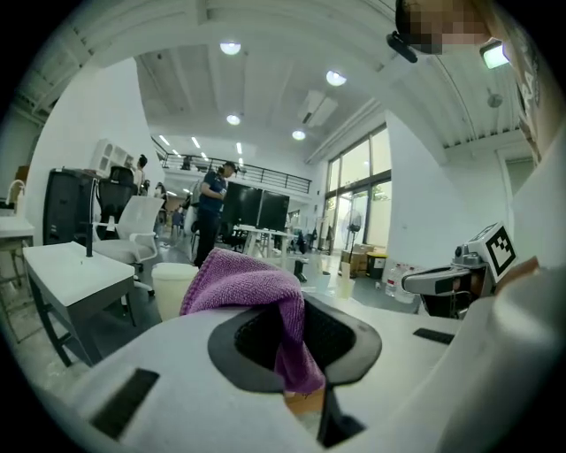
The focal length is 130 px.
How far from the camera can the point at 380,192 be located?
131.77 inches

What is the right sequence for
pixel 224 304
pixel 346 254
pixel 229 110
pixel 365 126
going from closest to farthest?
pixel 224 304 → pixel 346 254 → pixel 365 126 → pixel 229 110

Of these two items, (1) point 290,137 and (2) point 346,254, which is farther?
(1) point 290,137

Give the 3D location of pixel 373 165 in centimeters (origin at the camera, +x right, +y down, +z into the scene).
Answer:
(271.6, -196.6, 363.4)

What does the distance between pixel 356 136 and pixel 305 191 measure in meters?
3.636

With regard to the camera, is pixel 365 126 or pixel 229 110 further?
pixel 229 110

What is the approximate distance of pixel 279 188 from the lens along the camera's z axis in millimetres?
6436

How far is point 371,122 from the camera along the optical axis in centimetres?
335.4

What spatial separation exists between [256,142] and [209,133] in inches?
100.59

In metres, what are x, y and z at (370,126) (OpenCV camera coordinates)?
(2.820, -3.449, 3.565)

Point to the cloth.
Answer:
(257, 287)

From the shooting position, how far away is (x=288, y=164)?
6.783 metres

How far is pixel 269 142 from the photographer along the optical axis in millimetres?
6237

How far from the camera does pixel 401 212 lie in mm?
2350

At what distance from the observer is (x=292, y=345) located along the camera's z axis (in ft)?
0.245

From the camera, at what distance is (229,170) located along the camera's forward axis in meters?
1.761

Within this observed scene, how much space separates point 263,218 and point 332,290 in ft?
3.771

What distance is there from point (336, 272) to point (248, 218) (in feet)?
7.648
